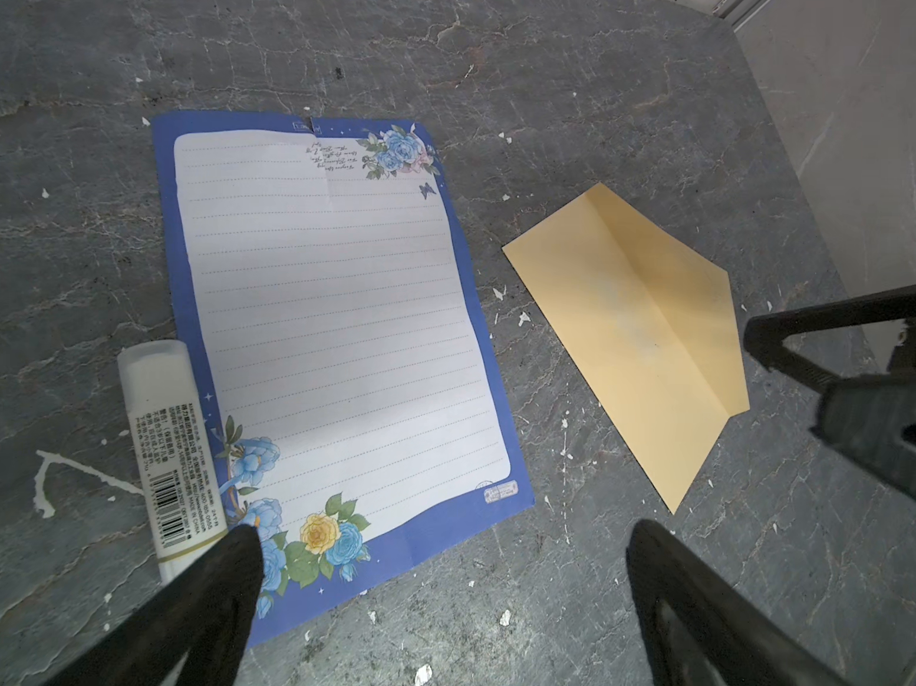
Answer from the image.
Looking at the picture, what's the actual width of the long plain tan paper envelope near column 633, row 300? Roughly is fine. About 132 mm
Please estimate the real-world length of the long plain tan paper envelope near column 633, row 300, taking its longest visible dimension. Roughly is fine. About 219 mm
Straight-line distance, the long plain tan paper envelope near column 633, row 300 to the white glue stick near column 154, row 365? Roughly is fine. About 328 mm
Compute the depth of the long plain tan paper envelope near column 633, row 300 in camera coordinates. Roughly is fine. About 332 mm
